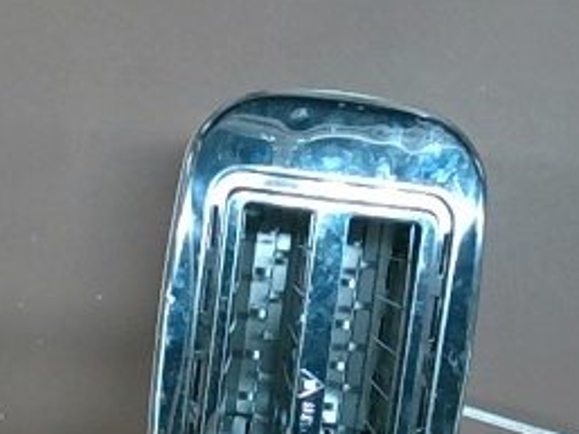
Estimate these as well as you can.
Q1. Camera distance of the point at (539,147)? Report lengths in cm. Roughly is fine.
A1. 61 centimetres

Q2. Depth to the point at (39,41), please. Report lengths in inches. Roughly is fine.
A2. 24 inches

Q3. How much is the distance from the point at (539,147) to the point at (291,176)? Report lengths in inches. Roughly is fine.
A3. 10 inches

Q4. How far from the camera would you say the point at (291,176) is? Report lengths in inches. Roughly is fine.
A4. 17 inches

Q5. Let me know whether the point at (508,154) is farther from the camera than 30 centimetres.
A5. yep

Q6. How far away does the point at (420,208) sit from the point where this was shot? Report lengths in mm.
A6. 431 millimetres

